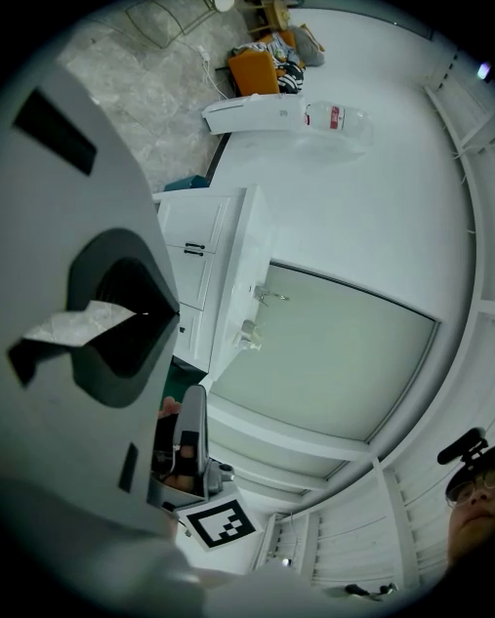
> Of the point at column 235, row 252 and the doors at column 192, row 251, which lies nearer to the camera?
the point at column 235, row 252
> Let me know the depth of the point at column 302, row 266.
1.025 metres
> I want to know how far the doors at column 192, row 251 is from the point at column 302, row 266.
0.758 metres
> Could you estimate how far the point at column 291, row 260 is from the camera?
1.012 metres
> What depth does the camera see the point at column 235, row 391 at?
1.481 metres
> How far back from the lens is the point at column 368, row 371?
1.046 metres
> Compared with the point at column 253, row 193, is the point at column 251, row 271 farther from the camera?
yes
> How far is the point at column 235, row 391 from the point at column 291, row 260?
1.418 metres
